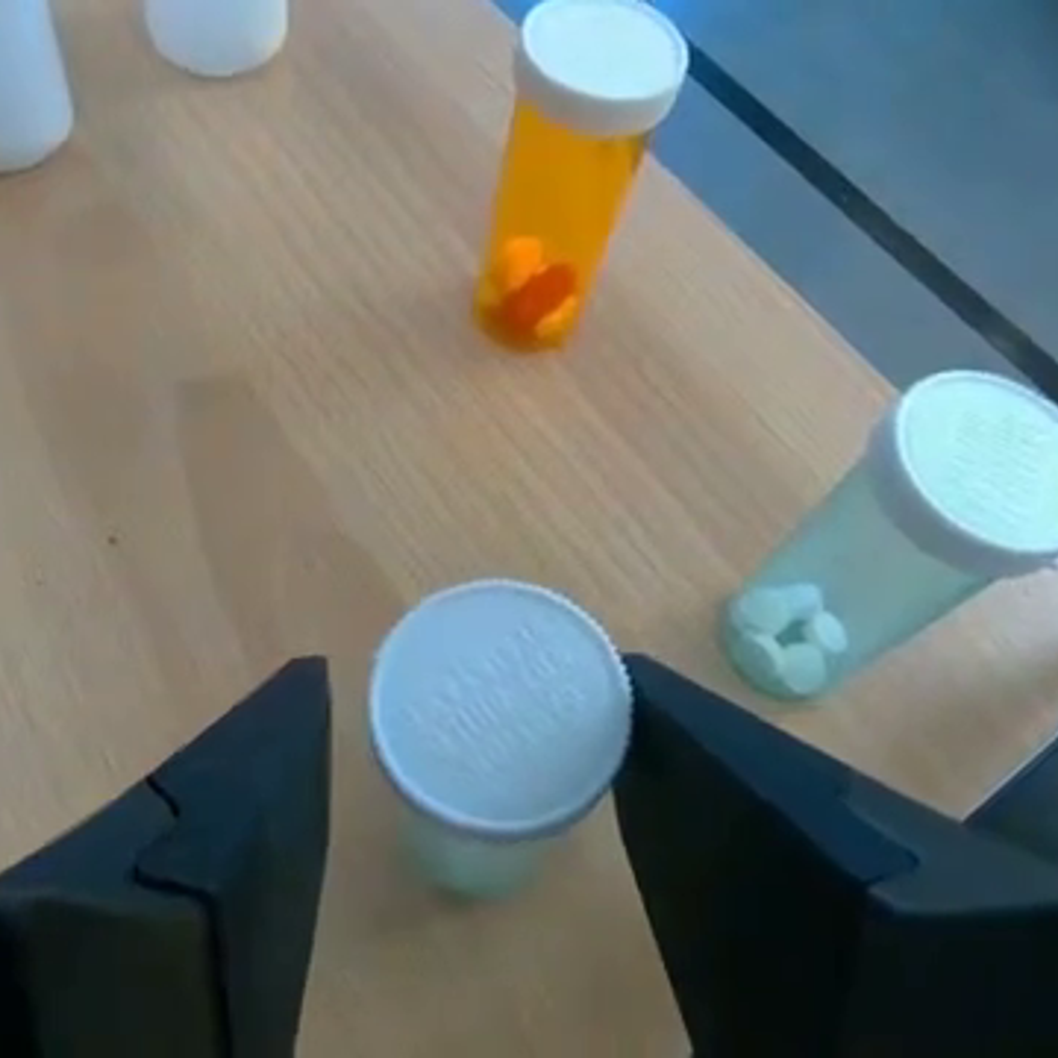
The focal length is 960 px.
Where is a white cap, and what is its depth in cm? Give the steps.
Pixel: (501, 695)
Endpoints: (371, 709), (630, 709)
Size in the image = 630 − 371 = 259 px
Actual size ≈ 2.5 cm
Distance from the camera = focal length × actual size ÷ size in the image = 960 × 2.5 ÷ 259 = 9.3 cm
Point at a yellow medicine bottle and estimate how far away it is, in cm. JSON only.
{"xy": [598, 45], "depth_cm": 14.6}
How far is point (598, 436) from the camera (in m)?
0.188
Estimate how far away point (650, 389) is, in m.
0.195
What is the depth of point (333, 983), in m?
0.140
